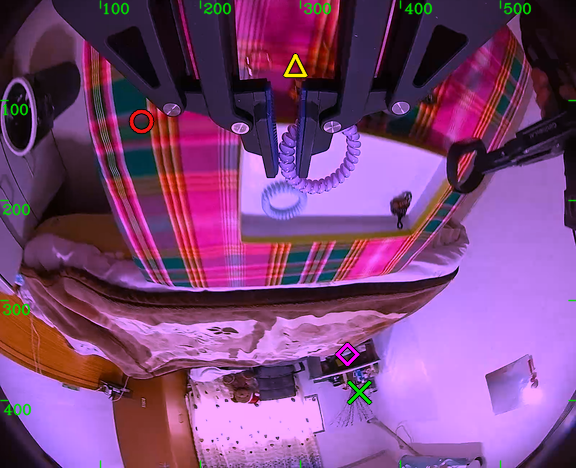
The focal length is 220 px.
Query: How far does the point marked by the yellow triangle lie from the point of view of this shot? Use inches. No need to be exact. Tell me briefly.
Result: About 6 inches from the camera.
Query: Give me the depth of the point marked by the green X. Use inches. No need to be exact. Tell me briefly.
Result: I'd say 82 inches.
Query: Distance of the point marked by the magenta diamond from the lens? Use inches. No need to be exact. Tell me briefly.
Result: 87 inches from the camera.
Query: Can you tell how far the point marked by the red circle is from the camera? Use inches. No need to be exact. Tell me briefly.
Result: That's 6 inches.
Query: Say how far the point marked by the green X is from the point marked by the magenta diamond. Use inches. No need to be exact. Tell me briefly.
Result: About 24 inches.
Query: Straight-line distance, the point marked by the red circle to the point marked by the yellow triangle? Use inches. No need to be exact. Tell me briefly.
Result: The distance is about 6 inches.
